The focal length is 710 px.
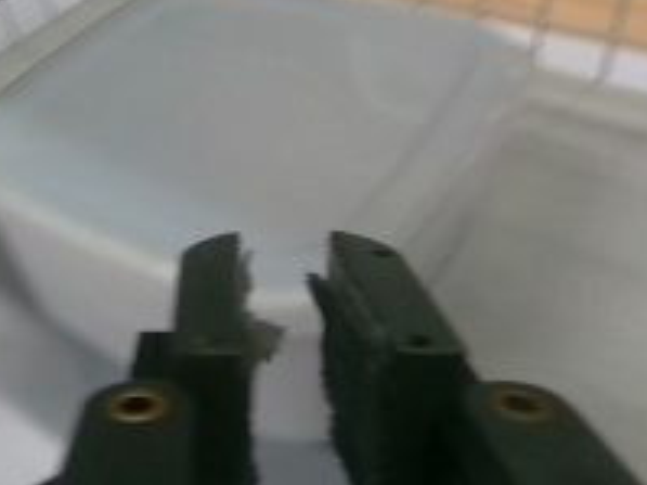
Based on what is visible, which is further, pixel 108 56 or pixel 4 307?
pixel 4 307

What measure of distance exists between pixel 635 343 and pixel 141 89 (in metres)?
0.148

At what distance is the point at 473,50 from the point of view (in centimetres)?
19.1

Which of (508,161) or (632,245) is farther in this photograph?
(508,161)

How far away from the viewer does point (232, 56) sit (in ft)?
0.642

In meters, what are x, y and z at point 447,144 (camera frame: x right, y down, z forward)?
(0.028, -0.022, 0.169)

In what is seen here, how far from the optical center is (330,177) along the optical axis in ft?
0.540

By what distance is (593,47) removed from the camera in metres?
0.337

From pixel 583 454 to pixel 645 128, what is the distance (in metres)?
0.222

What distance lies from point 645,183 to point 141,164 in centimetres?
16.4

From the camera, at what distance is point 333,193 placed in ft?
0.528

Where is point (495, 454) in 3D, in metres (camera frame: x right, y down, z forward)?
(0.015, 0.019, 0.067)

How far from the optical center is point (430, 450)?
80 mm

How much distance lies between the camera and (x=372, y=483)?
0.081 meters

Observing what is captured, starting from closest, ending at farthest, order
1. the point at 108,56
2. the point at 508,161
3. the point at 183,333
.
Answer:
the point at 183,333
the point at 108,56
the point at 508,161

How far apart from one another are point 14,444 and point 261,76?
0.425 ft

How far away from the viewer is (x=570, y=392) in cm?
18.8

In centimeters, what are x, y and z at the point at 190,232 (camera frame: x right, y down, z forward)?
(-2.9, -0.2, 15.1)

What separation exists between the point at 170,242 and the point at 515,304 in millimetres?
107

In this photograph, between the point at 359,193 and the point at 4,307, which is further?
the point at 4,307

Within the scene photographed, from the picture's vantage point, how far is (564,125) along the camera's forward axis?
0.267m

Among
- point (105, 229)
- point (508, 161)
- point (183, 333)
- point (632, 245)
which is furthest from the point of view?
point (508, 161)

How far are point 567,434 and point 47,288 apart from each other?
155 millimetres
